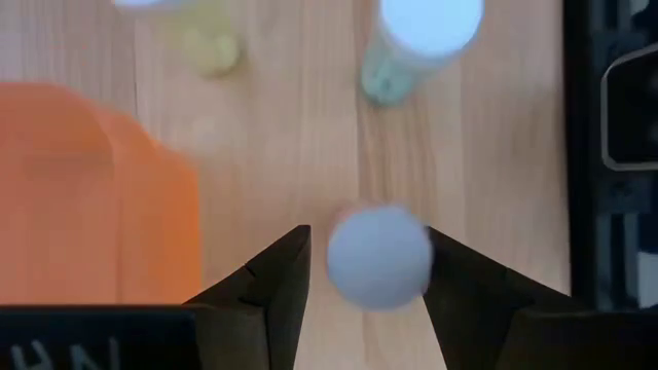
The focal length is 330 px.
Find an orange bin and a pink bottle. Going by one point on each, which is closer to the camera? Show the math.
Orange bin: at (94, 195), depth ≈ 14.3 cm
Pink bottle: at (379, 258), depth ≈ 8.7 cm
Compare the depths: 8.7 < 14.3
Answer: pink bottle
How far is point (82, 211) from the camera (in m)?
0.143
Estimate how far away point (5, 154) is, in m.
0.141
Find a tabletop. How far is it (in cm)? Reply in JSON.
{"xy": [289, 135], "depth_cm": 14.6}
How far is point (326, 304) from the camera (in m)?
0.146
